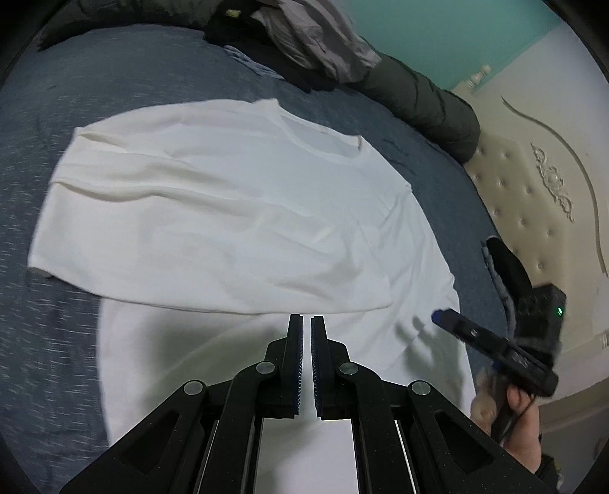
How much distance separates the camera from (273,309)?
18.4cm

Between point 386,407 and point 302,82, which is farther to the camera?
point 302,82

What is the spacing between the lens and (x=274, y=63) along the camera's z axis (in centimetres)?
38.9

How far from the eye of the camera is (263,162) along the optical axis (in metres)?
0.245

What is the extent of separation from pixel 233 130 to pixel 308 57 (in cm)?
39.9

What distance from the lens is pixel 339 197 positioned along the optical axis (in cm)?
29.3

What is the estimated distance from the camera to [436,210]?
19.37 inches

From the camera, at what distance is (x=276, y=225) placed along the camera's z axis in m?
0.218

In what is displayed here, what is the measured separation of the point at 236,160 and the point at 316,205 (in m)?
0.102

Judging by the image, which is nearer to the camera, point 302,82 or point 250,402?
point 250,402

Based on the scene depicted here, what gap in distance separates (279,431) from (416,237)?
0.340 meters

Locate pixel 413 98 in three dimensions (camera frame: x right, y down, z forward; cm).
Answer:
(39.2, -58.7, 64.5)

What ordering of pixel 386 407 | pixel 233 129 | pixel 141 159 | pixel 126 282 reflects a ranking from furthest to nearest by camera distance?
pixel 233 129 > pixel 141 159 > pixel 126 282 > pixel 386 407

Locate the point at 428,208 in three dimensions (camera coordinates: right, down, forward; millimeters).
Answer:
(271, -113, 464)

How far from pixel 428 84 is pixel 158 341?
111.7 centimetres

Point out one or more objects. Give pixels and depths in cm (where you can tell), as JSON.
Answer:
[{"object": "white cotton T-shirt", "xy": [228, 212], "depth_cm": 19.5}, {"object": "blue-grey bed", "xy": [114, 76]}]

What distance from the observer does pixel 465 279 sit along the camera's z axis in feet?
1.414

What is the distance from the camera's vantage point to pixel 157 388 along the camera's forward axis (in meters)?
0.119
